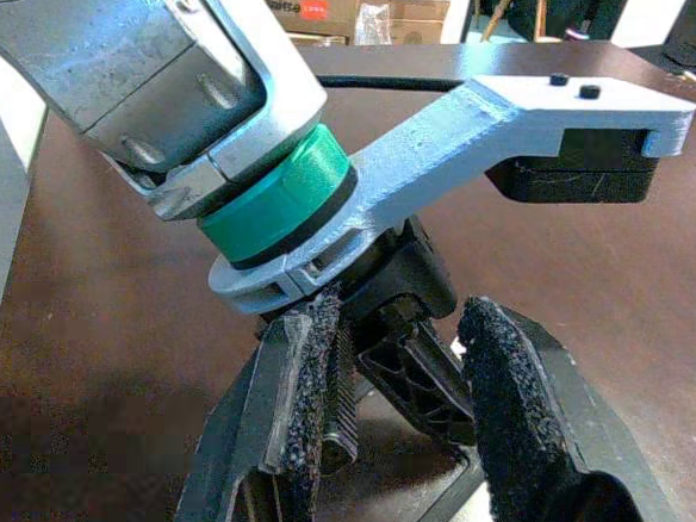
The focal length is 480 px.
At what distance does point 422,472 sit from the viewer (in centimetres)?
19.1

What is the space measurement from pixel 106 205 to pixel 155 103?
24.4 centimetres

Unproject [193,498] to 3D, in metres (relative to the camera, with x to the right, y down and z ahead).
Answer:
(-0.021, 0.033, 0.067)

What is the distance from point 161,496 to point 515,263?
22.7 cm

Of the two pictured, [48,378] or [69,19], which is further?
[48,378]

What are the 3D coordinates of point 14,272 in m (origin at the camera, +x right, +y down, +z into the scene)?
(-0.182, 0.006, 0.266)

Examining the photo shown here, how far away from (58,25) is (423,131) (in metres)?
0.087

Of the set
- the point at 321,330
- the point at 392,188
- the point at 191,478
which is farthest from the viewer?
the point at 392,188

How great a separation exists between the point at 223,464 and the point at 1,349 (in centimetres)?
21.7

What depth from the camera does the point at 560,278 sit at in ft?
0.962

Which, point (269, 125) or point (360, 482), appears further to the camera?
point (360, 482)

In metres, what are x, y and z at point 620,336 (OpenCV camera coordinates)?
(0.148, 0.041, 0.260)

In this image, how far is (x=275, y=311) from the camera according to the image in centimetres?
13.7

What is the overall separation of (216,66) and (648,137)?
4.07 inches

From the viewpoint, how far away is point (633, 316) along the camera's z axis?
272 millimetres

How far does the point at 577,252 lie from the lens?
0.314 m

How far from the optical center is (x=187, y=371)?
0.230 meters

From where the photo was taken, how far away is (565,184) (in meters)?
0.123

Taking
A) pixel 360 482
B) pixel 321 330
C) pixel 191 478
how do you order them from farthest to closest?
pixel 360 482, pixel 321 330, pixel 191 478

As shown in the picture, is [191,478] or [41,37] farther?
[41,37]

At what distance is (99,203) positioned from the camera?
1.063 feet

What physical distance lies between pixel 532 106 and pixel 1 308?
26.5 cm

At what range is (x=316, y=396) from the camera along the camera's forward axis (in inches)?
3.29
